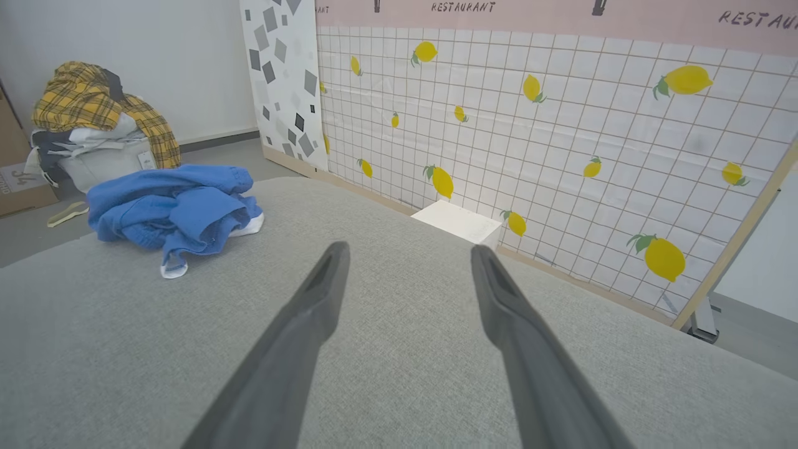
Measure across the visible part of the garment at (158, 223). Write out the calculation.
True size ≈ 17.2 cm
Opposite edges: (104, 241), (245, 196)
Apparent size = √((245 − 104)² + (241 − 196)²) = 148 px
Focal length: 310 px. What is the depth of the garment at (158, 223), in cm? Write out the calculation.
Depth = focal length × true size ÷ apparent size = 310 × 17.2 ÷ 148 = 36.0 cm
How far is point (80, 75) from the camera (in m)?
1.05
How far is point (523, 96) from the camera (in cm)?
73.2
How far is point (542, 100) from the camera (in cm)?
71.0
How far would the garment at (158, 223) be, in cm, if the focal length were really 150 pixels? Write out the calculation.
Depth = focal length × true size ÷ apparent size = 150 × 17.2 ÷ 148 = 17.4 cm
